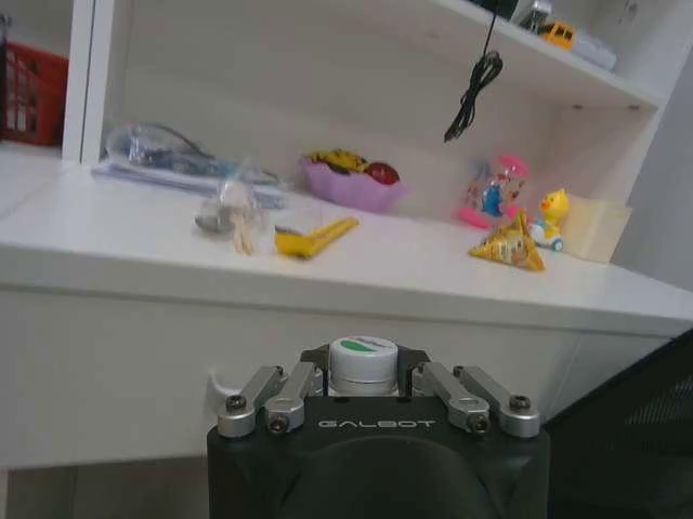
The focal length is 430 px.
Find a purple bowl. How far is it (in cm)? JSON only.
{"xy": [354, 189], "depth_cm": 70.5}
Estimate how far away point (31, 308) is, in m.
0.237
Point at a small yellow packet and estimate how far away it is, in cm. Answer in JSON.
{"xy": [509, 245], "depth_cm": 55.1}
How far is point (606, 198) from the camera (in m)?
0.930
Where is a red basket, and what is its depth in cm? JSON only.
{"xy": [37, 75], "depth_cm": 51.5}
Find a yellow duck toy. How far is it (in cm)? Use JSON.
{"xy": [545, 231], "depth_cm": 87.4}
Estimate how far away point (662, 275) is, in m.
1.066
